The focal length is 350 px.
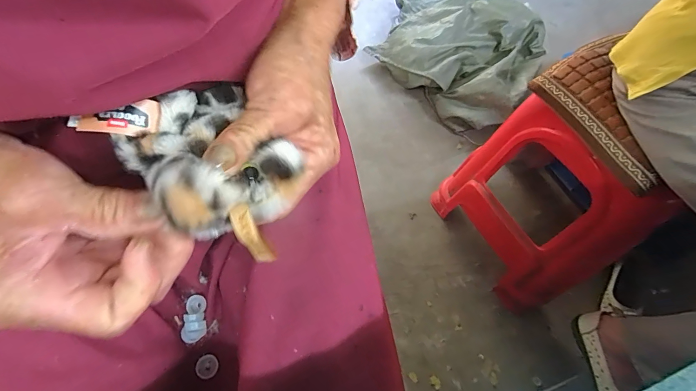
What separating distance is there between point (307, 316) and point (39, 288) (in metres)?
0.148

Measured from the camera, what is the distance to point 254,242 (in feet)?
0.569

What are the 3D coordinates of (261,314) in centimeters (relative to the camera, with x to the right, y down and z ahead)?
(-5.8, 7.9, 23.2)

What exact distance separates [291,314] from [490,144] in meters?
0.709

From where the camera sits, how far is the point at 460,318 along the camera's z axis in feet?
2.891

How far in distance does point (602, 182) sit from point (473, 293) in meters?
0.441

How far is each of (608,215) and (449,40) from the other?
2.726ft

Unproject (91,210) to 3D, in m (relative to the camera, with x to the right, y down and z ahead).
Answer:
(-0.118, 0.007, 0.157)

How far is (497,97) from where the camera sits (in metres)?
1.126

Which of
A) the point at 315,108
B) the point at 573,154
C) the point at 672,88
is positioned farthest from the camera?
the point at 573,154

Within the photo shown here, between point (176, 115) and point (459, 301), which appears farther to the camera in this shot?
point (459, 301)

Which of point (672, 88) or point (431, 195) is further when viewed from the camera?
point (431, 195)

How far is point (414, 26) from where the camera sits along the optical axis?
49.18 inches

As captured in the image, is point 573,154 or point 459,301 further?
point 459,301

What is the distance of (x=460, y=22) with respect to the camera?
4.051ft

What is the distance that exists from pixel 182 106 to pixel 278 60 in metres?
0.064

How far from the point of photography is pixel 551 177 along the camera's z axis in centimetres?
112.6

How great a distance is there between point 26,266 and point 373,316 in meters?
0.210

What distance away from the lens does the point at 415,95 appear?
1235 mm

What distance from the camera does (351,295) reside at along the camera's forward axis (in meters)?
0.265

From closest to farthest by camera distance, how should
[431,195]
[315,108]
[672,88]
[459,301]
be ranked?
[315,108], [672,88], [459,301], [431,195]

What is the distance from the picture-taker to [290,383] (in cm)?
22.2

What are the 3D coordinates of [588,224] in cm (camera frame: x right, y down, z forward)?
(44.0, 5.2, 65.0)
